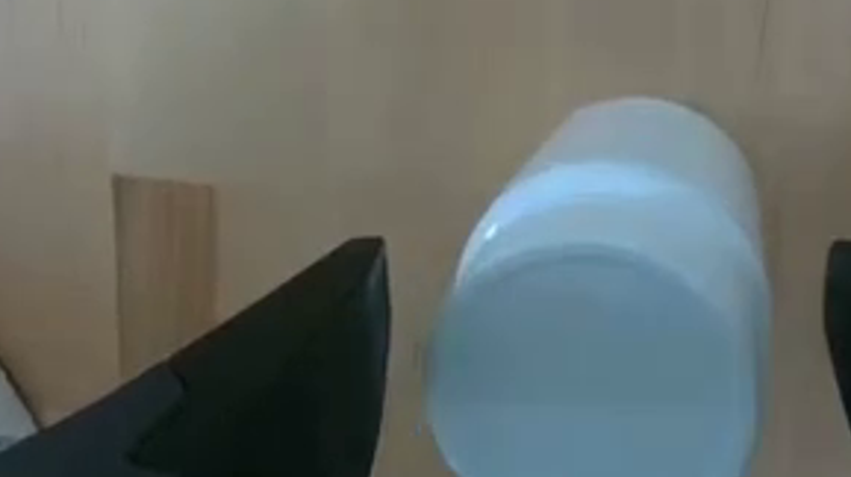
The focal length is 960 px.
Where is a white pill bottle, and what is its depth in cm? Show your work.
Pixel: (605, 328)
Endpoints: (447, 310), (767, 334)
Span in pixels = √((767 - 447)² + (334 - 310)²) = 321 px
Actual span ≈ 3.6 cm
Depth = focal length · actual span / span in pixels = 960 · 3.6 / 321 = 10.8 cm
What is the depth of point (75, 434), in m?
0.064
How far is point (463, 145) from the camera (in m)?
0.183
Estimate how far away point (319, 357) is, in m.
0.080
